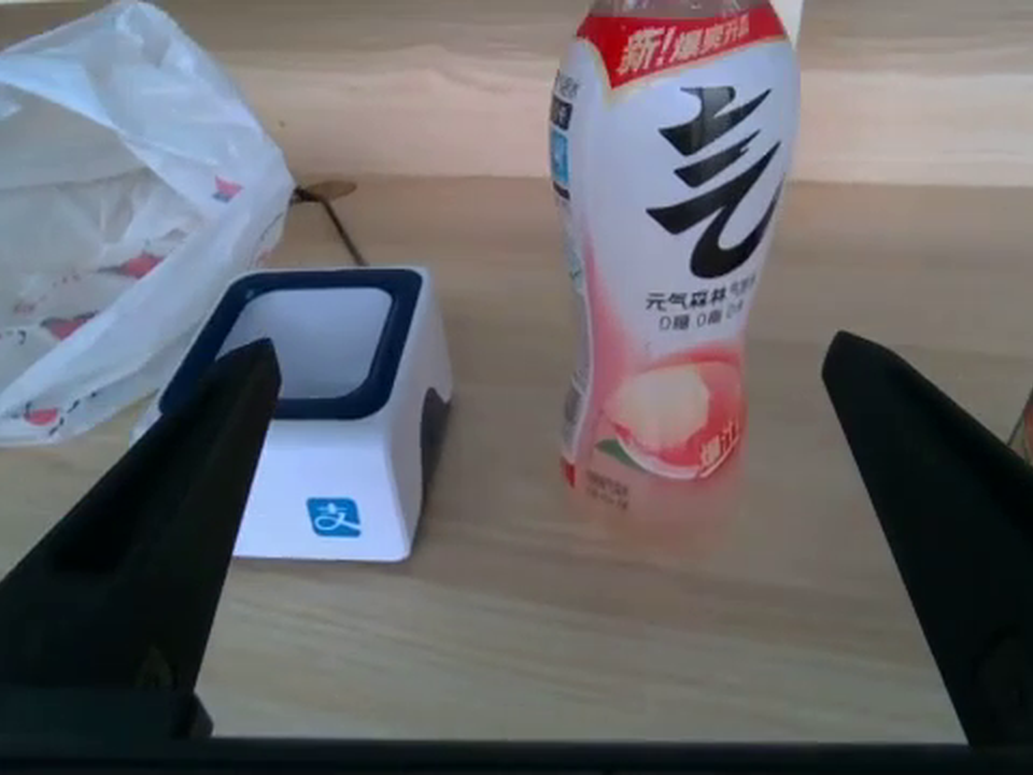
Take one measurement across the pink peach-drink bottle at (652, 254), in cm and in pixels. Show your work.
Real span ≈ 5.4 cm
Endpoints: (567, 254), (765, 254)
Span in the image = 765 − 567 = 198 px
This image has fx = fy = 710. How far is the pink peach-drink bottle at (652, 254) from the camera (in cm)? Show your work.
Depth = focal length × real span / span in the image = 710 × 5.4 / 198 = 19.4 cm
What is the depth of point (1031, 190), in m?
0.464
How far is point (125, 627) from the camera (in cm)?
7.1
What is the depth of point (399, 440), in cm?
24.3
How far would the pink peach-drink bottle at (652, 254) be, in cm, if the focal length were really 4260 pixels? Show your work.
Depth = focal length × real span / span in the image = 4260 × 5.4 / 198 = 116.2 cm
